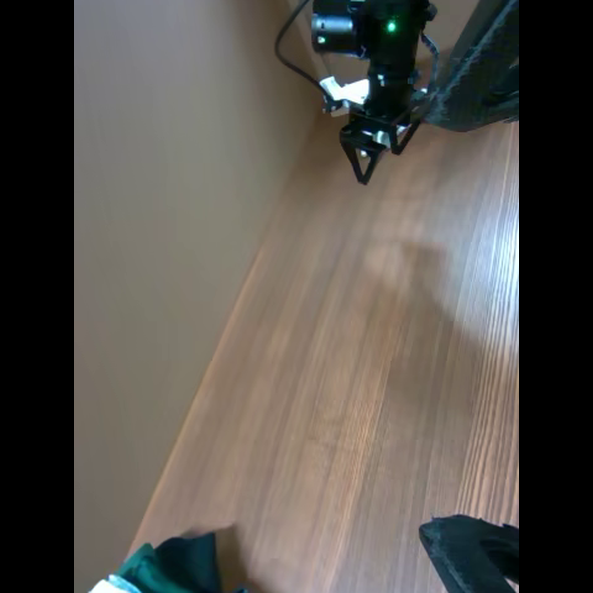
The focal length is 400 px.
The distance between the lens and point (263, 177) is 92.0 cm.
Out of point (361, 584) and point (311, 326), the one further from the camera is point (311, 326).
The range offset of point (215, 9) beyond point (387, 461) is 29.3 cm.
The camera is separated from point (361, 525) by 47.5 cm.
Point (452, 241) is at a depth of 64.3 cm.
